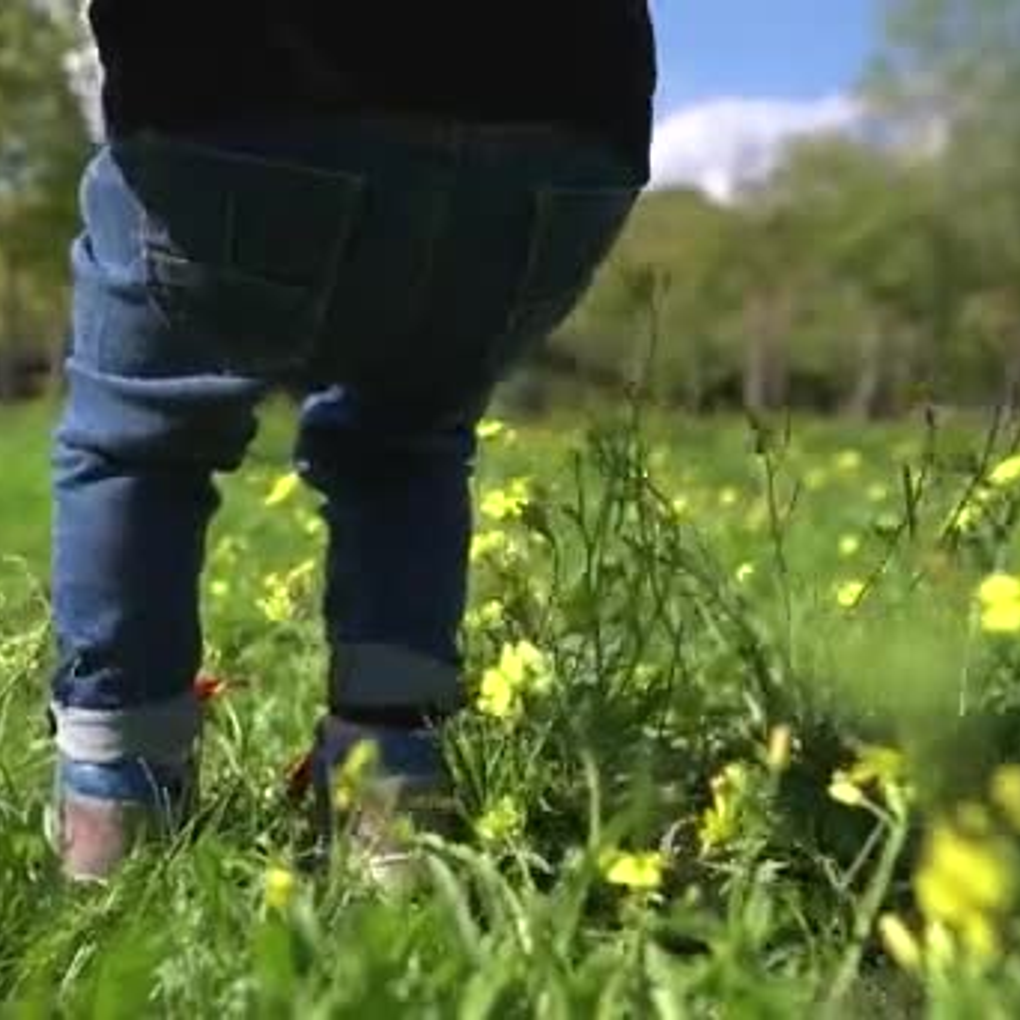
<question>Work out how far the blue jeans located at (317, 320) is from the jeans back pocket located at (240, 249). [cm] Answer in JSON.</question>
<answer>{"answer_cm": 6}</answer>
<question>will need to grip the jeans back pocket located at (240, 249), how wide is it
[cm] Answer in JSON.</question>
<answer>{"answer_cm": 12}</answer>
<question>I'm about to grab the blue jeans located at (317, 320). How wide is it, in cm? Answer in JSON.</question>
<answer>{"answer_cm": 26}</answer>
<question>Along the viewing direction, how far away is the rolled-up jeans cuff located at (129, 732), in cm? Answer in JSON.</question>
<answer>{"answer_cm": 185}</answer>
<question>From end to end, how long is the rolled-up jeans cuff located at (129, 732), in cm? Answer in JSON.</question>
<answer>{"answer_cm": 8}</answer>
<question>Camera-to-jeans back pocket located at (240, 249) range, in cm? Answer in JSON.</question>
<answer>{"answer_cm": 179}</answer>
